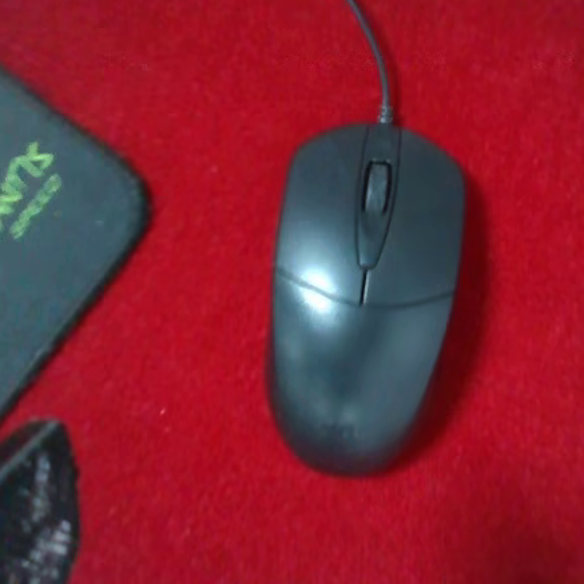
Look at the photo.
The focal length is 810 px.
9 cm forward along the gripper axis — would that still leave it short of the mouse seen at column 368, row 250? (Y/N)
Y.
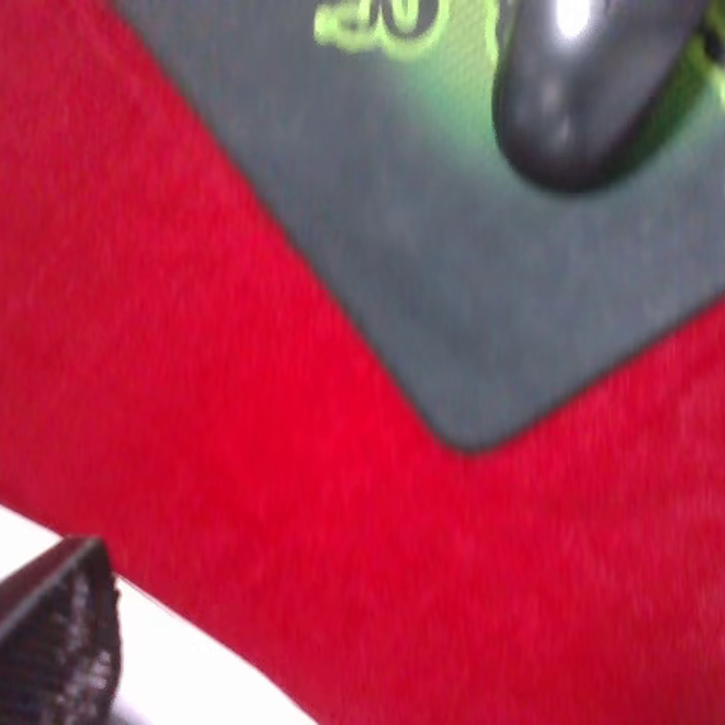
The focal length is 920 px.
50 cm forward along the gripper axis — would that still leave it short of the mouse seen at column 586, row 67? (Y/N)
N.
